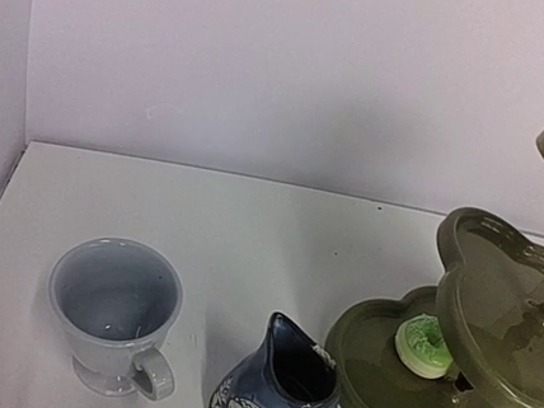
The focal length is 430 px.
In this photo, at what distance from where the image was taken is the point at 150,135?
527mm

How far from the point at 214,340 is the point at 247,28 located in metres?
0.325

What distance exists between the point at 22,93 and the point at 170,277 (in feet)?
1.099

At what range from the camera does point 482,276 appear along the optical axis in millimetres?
324

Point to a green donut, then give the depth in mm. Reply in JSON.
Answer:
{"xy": [425, 346], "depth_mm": 387}

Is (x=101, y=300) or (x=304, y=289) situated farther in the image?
(x=304, y=289)

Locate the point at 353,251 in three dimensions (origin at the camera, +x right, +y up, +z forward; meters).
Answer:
(0.100, -0.057, 0.521)

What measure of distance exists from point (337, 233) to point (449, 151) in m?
0.216

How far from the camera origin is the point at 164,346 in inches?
13.56

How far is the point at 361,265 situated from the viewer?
503 millimetres

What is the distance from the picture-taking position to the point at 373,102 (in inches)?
20.79

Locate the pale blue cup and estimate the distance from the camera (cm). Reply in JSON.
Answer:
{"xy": [115, 308], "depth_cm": 30.3}

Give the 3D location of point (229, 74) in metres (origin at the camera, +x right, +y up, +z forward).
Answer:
(-0.050, 0.150, 0.487)

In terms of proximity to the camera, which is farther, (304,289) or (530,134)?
(530,134)

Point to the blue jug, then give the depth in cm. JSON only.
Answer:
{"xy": [275, 403], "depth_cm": 25.3}

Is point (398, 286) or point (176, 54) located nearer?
point (176, 54)

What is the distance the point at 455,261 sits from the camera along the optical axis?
30.9 cm

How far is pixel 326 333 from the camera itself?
40.7 centimetres

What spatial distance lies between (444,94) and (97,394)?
519 millimetres

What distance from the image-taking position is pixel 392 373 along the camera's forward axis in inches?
15.13
